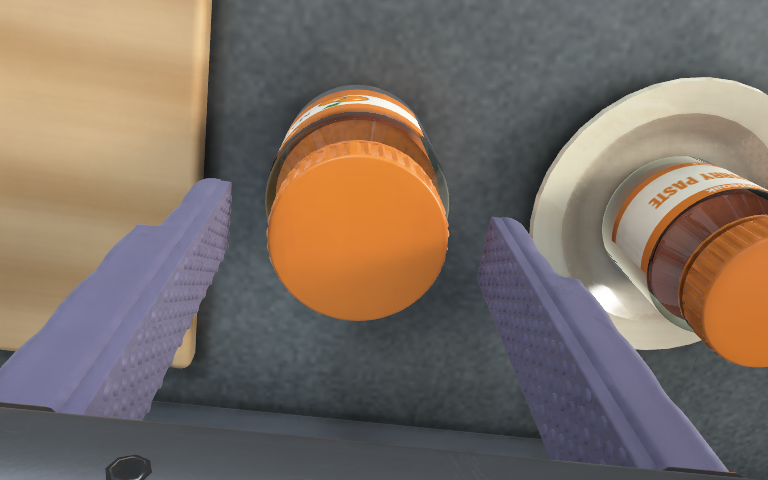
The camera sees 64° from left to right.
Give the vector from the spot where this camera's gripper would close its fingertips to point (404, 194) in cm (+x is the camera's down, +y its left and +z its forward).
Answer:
(-1.1, -1.5, -1.8)

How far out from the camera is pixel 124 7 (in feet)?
0.83

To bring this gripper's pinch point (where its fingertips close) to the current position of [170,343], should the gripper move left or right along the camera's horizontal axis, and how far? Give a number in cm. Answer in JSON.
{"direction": "left", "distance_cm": 4.0}

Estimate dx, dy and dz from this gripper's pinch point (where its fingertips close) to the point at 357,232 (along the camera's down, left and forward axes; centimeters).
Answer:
(0.0, 0.0, -1.4)

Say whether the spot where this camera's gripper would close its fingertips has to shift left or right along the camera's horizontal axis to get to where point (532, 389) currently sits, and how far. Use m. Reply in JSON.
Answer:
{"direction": "right", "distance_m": 0.044}

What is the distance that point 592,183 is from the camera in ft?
0.98

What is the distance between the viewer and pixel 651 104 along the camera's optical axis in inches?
10.83

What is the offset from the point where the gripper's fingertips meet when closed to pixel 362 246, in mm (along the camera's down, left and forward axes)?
(5, -2, -12)

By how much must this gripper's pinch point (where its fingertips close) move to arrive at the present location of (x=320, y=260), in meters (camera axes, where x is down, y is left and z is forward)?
(0.009, 0.012, -0.011)

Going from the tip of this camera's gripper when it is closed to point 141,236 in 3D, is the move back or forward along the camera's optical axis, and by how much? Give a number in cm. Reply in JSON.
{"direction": "back", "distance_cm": 5.9}

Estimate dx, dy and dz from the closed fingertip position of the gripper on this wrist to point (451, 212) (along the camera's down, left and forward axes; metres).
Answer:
(-0.011, -0.042, 0.103)

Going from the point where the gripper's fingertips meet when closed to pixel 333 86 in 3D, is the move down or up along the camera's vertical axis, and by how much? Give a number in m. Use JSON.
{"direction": "up", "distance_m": 0.068}

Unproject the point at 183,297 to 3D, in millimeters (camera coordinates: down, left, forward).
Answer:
(14, 47, 146)

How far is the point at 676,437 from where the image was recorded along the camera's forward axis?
0.350 feet

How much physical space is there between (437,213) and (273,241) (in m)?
0.05

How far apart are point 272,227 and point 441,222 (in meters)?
0.05

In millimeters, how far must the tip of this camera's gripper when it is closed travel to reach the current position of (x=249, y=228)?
117

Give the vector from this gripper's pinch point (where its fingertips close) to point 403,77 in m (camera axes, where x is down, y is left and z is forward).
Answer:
(-0.072, -0.017, 0.076)

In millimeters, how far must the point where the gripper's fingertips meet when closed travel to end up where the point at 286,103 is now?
106

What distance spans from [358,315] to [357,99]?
0.09 m
